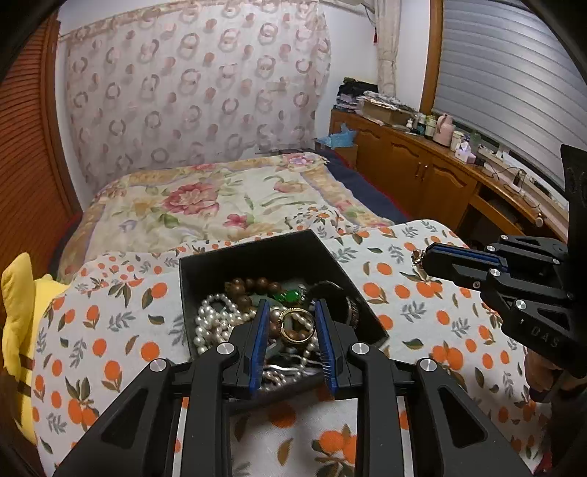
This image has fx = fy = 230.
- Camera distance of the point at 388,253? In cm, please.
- roughly 29.2 cm
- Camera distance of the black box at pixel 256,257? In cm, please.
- roughly 21.1 cm
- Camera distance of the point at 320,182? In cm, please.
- roughly 106.7 cm
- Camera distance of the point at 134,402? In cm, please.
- roughly 4.6 cm
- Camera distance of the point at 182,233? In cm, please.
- roughly 70.9 cm
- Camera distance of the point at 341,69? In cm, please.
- roughly 161.8 cm
